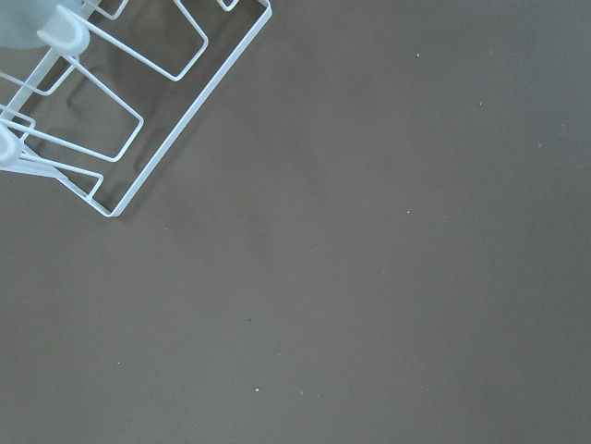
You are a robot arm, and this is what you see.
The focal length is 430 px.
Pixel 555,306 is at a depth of 361 mm.
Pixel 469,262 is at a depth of 364 mm.
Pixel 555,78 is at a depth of 357 mm.
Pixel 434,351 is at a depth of 368 mm.
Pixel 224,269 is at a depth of 377 mm.
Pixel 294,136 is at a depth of 371 mm.
